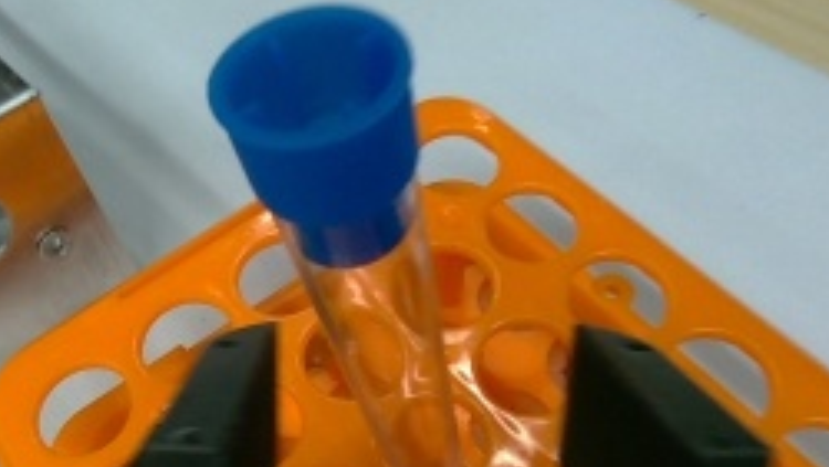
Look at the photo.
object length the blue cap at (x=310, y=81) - 2.1 centimeters
